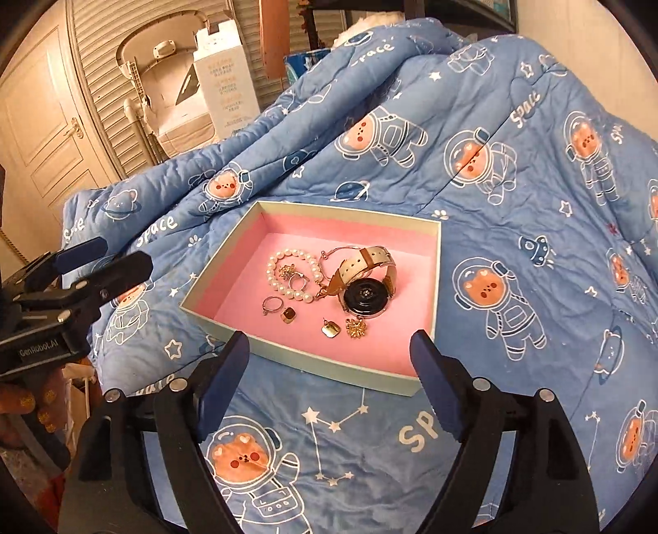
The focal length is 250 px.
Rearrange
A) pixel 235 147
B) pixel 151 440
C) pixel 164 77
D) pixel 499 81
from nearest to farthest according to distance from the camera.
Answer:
pixel 151 440
pixel 499 81
pixel 235 147
pixel 164 77

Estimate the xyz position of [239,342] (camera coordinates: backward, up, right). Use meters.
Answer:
(-0.101, -0.034, -0.038)

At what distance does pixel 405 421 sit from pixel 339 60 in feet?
1.62

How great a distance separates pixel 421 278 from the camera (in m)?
0.24

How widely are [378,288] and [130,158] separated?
1.47 metres

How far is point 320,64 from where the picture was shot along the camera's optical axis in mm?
337

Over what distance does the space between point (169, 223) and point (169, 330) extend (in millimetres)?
153

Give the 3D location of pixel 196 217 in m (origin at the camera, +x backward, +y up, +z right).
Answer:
(-0.309, 0.065, -0.181)

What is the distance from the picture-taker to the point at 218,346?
0.21 meters

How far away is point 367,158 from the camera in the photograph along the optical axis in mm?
295

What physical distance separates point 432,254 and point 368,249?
0.09 m

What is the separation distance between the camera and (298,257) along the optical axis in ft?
0.90

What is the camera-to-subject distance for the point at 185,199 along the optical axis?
1.021ft

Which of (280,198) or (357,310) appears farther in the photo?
(280,198)

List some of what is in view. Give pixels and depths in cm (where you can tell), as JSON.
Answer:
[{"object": "thin bangle", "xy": [331, 255]}, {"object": "shallow box", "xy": [214, 325], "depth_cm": 17.9}, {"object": "quilt", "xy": [514, 164], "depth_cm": 23.8}, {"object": "pearl bracelet", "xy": [294, 293]}, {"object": "watch", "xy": [364, 298], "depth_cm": 22.1}, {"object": "door", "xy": [45, 132]}]

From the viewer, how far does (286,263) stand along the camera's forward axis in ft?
0.89

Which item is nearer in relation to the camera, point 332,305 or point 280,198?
point 332,305

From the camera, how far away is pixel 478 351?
0.580 ft
